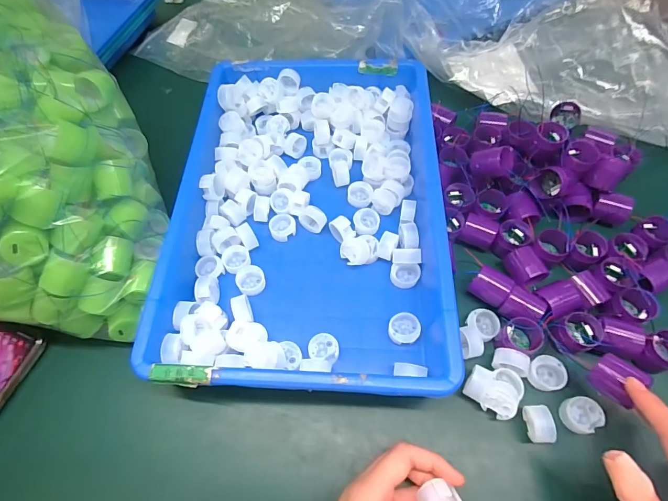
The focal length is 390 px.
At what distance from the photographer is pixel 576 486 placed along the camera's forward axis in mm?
306

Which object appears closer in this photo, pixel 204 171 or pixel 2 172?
pixel 2 172

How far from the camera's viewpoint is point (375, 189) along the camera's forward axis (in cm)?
41.8

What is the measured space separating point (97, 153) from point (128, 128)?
66mm

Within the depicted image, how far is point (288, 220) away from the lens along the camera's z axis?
0.403 metres

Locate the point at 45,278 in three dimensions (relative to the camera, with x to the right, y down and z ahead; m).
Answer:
(-0.221, 0.022, 0.283)

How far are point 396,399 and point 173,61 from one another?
0.525 meters

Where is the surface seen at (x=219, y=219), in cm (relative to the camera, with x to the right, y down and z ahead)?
(-11.8, -3.2, 39.0)

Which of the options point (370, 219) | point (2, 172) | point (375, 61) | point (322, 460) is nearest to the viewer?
point (2, 172)

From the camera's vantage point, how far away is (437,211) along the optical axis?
1.151 feet

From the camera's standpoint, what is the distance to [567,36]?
497mm

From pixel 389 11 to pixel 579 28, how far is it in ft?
0.794

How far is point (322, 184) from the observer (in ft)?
1.430

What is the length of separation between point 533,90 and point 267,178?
343 millimetres

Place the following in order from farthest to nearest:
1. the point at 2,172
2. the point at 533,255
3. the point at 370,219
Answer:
the point at 370,219, the point at 533,255, the point at 2,172

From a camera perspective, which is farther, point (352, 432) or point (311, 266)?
point (311, 266)

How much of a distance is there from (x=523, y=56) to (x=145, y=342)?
53.0cm

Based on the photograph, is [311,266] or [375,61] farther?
[375,61]

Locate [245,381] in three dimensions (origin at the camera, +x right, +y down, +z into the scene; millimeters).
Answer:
(-64, 95, 276)

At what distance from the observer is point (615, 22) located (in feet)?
1.555

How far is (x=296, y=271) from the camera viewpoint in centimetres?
38.6

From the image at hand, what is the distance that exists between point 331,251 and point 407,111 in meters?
0.186

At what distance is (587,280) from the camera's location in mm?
352
